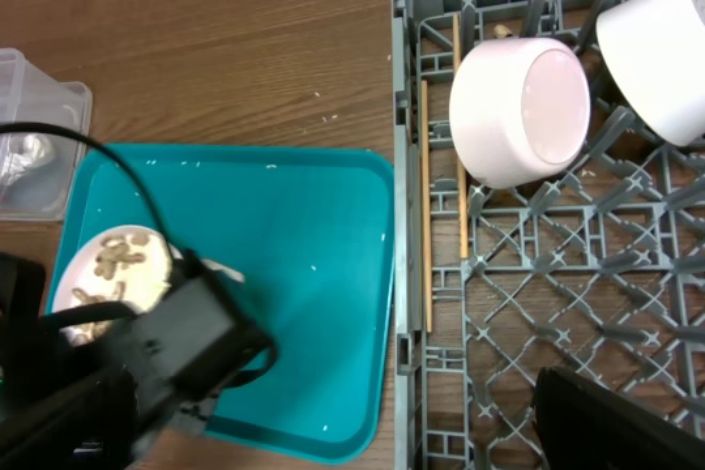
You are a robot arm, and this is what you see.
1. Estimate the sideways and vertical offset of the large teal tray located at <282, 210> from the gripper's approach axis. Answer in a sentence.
The alignment correction needed for the large teal tray located at <282, 210> in gripper coordinates is 6.0 cm to the left and 9.7 cm down.
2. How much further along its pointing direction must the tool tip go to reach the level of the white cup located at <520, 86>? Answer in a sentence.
The white cup located at <520, 86> lies ahead of the gripper tips, along the gripper axis, by 22.9 cm.
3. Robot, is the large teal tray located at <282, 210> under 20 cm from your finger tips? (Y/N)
N
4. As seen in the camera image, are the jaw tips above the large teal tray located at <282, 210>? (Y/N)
N.
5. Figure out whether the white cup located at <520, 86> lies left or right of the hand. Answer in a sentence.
In the photo, the white cup located at <520, 86> is found to the right of the gripper.
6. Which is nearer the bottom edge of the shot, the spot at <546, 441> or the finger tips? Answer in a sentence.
The spot at <546, 441> is nearer the bottom of the shot than the finger tips.
